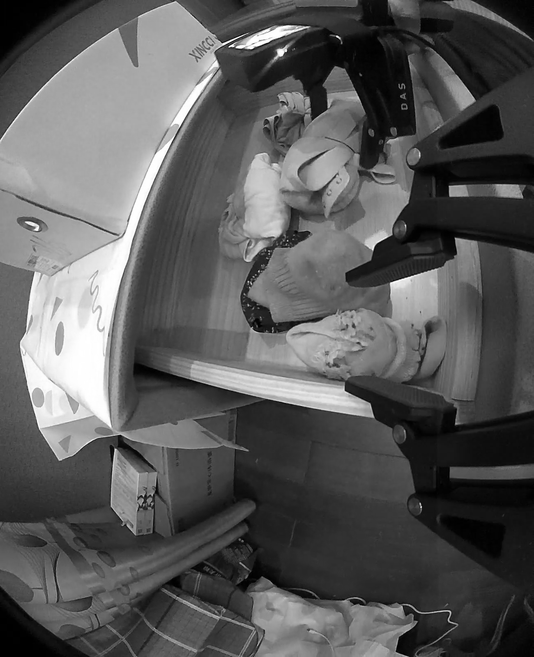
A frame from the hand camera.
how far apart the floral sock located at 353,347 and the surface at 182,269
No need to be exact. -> approx. 0.24 metres
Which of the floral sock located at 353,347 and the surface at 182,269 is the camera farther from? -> the surface at 182,269
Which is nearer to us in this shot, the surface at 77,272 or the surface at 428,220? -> the surface at 428,220
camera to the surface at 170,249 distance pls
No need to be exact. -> approx. 0.27 metres
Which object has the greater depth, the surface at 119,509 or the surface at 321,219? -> the surface at 119,509
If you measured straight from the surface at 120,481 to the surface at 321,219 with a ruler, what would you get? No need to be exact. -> approx. 0.66 metres
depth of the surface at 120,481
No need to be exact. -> approx. 0.43 metres
